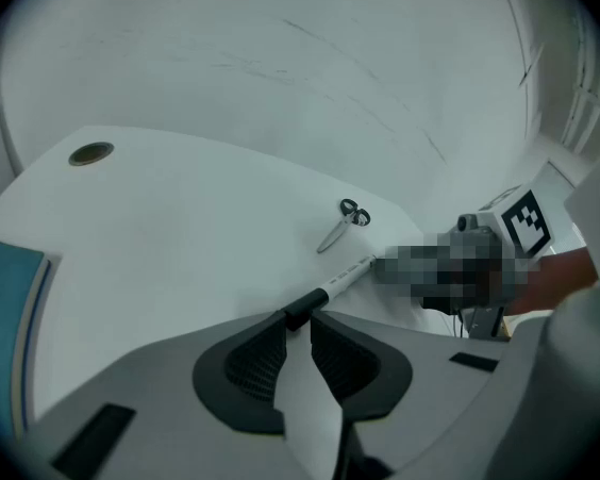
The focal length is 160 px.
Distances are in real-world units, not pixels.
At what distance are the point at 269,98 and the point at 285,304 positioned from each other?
0.497 m

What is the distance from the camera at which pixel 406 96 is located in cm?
39.0

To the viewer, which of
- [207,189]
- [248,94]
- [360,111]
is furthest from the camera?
[360,111]

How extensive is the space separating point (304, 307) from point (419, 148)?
2.825 feet

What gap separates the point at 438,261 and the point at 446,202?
1424 mm

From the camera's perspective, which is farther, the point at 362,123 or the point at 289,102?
the point at 362,123

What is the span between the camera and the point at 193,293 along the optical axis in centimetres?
9.6

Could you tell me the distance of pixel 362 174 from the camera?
2.065 feet

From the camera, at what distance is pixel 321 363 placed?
9.3 centimetres

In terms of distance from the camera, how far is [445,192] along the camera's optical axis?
2.955 ft

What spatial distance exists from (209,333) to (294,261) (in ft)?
0.323

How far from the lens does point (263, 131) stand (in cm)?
41.2

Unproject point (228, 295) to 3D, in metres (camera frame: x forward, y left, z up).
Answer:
(0.107, 0.051, -0.040)

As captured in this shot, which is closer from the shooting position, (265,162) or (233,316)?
(233,316)

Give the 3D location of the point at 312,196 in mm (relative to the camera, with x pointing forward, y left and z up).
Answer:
(260, -20, 73)

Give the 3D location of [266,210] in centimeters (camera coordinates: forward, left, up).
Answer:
(18.7, 4.0, 3.5)

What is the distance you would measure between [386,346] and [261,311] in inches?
3.32

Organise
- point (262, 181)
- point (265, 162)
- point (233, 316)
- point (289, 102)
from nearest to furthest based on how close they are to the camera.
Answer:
point (233, 316)
point (262, 181)
point (265, 162)
point (289, 102)

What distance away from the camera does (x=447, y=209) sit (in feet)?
3.616

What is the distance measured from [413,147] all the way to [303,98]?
543 millimetres

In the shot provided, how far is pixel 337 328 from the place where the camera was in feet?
0.277

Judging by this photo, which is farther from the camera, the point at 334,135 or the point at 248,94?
the point at 334,135

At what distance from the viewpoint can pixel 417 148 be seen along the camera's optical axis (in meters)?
0.579
